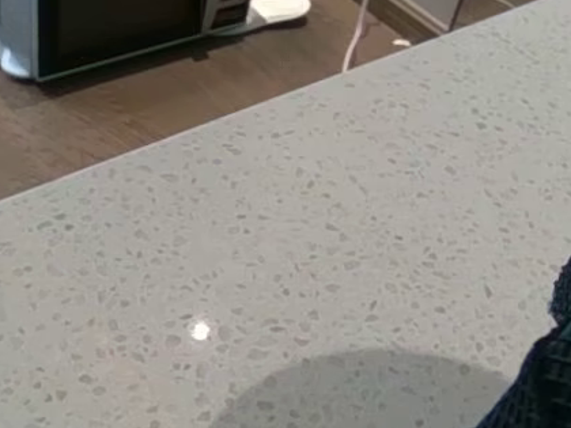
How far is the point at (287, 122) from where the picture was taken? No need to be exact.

33 centimetres from the camera.

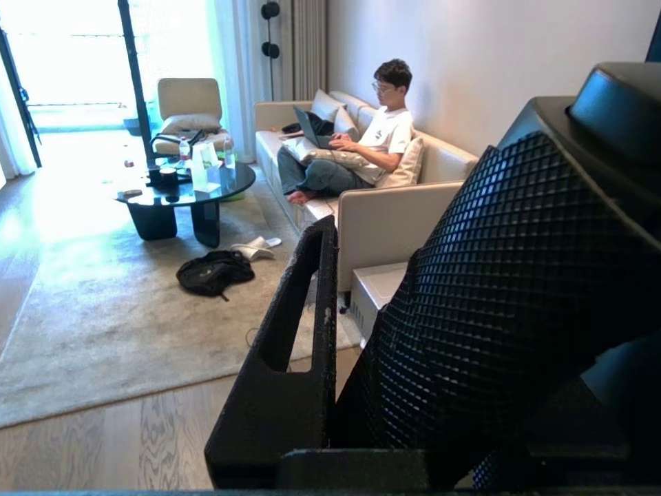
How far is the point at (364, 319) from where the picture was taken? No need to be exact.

199 centimetres from the camera.

